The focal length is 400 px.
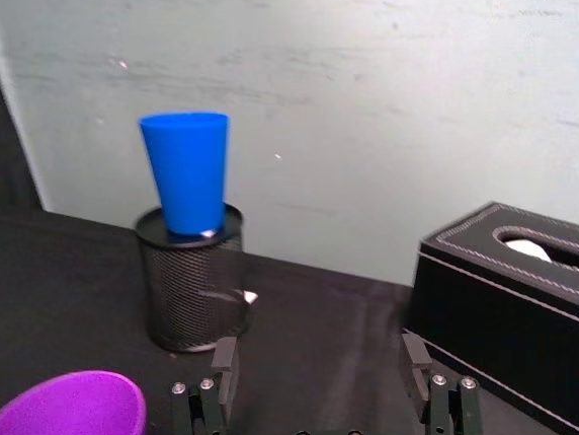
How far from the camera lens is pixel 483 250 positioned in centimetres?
28.5

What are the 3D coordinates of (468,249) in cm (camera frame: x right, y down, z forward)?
(12.9, 2.3, 28.5)

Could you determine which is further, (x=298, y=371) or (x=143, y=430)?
(x=298, y=371)

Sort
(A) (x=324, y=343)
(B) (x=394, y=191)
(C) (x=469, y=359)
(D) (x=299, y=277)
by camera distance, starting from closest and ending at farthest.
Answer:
(C) (x=469, y=359), (A) (x=324, y=343), (D) (x=299, y=277), (B) (x=394, y=191)

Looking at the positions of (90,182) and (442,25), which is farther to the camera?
(90,182)

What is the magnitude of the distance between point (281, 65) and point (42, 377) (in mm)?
534

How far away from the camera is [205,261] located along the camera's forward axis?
288mm

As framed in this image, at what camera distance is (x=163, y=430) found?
9.97 inches

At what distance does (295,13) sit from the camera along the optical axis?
60.5 centimetres

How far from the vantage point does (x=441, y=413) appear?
0.423 feet

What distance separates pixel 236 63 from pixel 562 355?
1.994 feet

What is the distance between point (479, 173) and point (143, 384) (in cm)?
52.7

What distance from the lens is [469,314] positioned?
0.28 meters

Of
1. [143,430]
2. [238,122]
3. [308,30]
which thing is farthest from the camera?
[238,122]

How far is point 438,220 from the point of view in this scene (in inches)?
25.24

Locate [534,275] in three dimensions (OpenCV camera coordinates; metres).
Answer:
(0.159, 0.037, 0.255)

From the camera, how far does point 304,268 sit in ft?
1.45

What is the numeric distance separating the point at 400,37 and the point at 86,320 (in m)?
0.53

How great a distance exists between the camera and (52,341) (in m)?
0.33

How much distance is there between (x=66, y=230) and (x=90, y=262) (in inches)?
4.09

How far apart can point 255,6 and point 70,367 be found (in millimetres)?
562

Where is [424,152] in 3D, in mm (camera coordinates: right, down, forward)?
(207, -99, 609)

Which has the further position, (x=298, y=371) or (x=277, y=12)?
(x=277, y=12)
